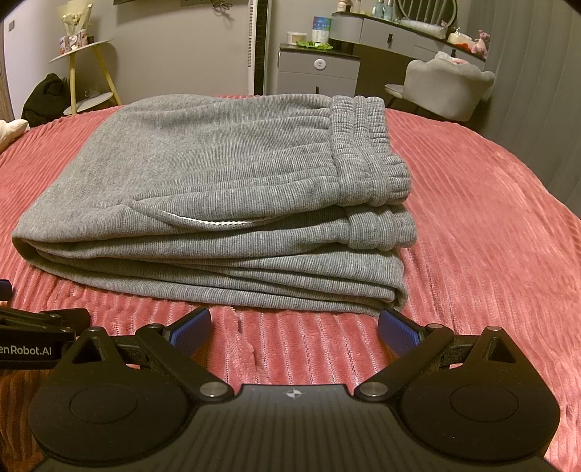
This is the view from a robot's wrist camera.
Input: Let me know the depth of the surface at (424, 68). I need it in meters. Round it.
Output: About 0.95m.
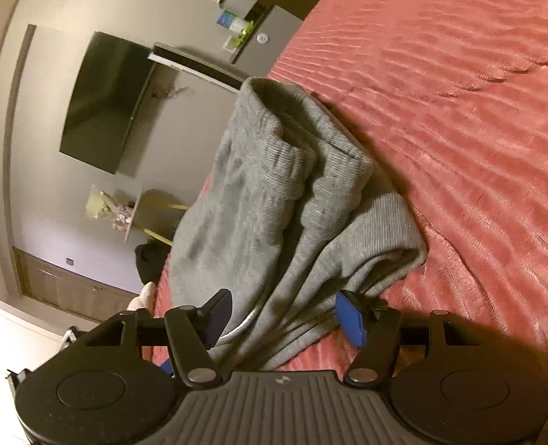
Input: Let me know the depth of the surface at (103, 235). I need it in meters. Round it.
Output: About 2.40m.
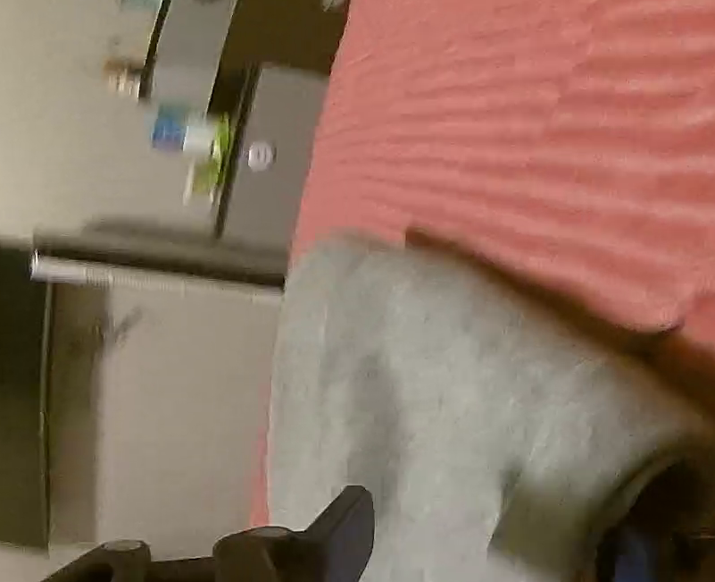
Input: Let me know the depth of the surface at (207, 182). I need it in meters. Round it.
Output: About 1.81m.
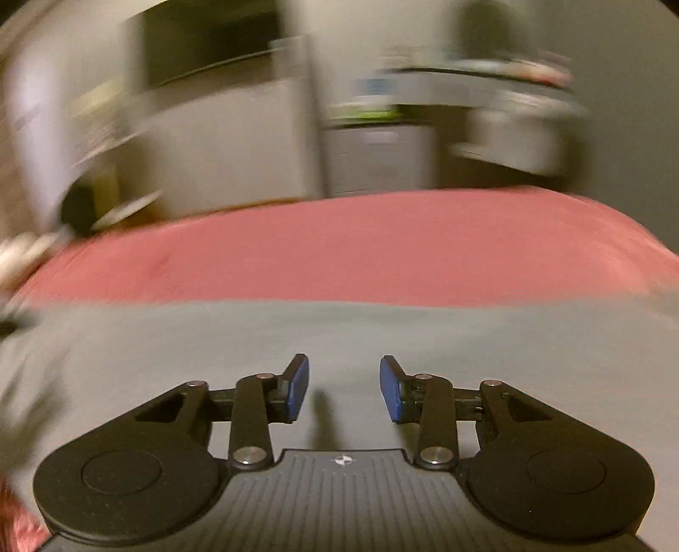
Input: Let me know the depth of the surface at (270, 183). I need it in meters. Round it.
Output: About 1.90m.
